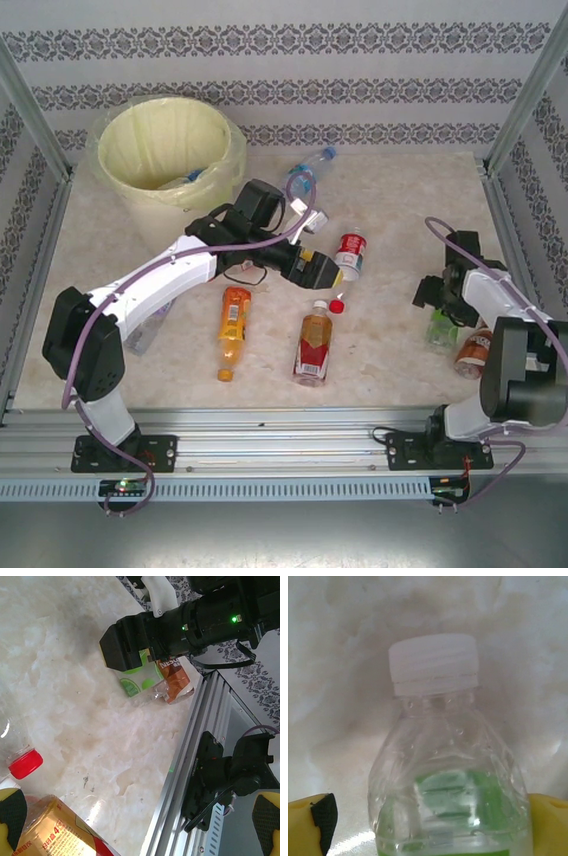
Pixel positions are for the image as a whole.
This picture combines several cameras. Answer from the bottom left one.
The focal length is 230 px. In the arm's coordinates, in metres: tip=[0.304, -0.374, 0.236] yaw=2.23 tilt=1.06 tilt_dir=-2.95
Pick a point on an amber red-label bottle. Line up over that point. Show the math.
Amber red-label bottle: pixel (53, 835)
Spot straight below the gripper: (13, 814)
Offset right in the image ≈ 0.024 m
Offset up in the image ≈ -0.018 m
Image right, in the arm's axes = (cos(yaw), sin(yaw)) = (cos(2.23), sin(2.23)) = (-0.612, 0.790)
Image up, in the arm's axes = (-sin(yaw), cos(yaw)) = (-0.790, -0.612)
Move = offset right × image right + offset up × image up = 0.024 × (-0.612, 0.790) + (-0.018) × (-0.790, -0.612) = (0.000, 0.030) m
New position = tip + move = (0.304, -0.374) + (0.000, 0.030) = (0.304, -0.344) m
Distance to move = √(0.000² + 0.030²) = 0.030 m
Already lined up (within 0.02 m)? 0.030 ≥ 0.02, so no
